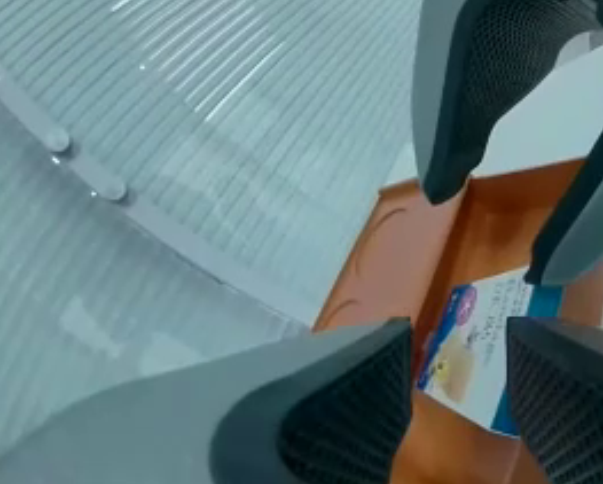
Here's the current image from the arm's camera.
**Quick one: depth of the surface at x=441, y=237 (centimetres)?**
27.6 centimetres

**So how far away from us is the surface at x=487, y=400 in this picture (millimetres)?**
158 millimetres

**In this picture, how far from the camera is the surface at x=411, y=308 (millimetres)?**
259 millimetres

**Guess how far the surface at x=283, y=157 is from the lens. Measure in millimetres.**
559 millimetres

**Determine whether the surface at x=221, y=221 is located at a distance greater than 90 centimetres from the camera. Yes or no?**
no

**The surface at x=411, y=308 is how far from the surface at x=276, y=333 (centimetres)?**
29.3 centimetres

